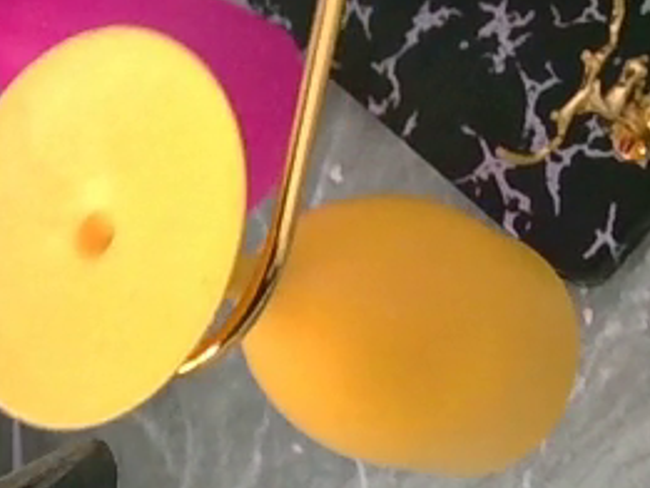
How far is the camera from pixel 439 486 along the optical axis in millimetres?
440

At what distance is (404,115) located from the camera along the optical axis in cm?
47.6

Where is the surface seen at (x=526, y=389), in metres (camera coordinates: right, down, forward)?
(0.059, 0.042, 0.279)

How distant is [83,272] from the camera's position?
0.188 m

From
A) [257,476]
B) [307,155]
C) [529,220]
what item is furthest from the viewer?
[257,476]

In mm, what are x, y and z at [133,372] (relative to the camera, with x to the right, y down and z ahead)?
(-33, 22, 173)

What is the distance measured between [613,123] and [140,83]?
0.276m

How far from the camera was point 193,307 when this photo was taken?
16.9 centimetres

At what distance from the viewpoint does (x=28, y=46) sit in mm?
312

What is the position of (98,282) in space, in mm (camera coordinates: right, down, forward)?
(-41, 7, 185)

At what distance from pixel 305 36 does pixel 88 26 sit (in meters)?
0.215

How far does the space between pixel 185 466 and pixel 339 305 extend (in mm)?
311

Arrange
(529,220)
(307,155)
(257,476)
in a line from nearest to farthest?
(307,155) → (529,220) → (257,476)

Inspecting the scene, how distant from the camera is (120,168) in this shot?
7.39 inches

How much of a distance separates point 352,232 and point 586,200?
7.77 inches

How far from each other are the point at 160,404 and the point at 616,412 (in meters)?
0.254

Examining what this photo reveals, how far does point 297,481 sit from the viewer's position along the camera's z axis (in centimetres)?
48.1

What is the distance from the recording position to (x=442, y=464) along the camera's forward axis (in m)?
0.283

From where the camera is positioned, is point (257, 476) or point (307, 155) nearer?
point (307, 155)

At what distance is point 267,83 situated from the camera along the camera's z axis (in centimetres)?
35.4

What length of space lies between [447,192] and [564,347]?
18.6 cm

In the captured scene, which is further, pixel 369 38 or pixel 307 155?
pixel 369 38
